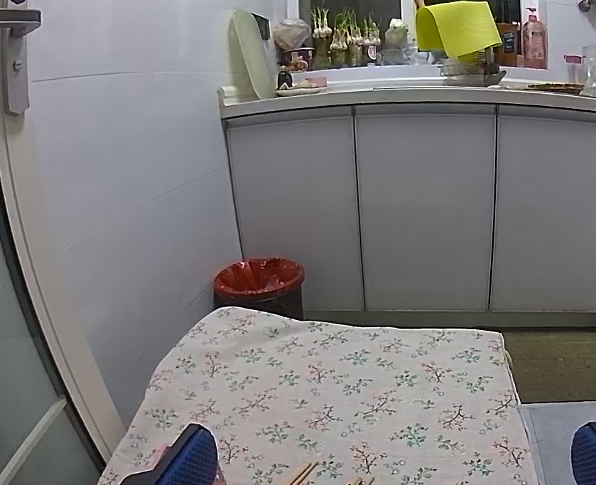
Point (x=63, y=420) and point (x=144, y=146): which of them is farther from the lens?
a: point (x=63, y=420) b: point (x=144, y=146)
b
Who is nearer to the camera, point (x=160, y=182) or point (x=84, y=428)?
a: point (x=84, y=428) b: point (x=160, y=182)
a
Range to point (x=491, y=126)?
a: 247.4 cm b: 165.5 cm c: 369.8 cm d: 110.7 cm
d
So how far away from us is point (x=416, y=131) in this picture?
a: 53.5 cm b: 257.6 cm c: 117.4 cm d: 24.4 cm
c
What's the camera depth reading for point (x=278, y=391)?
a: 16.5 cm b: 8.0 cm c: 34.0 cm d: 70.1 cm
d
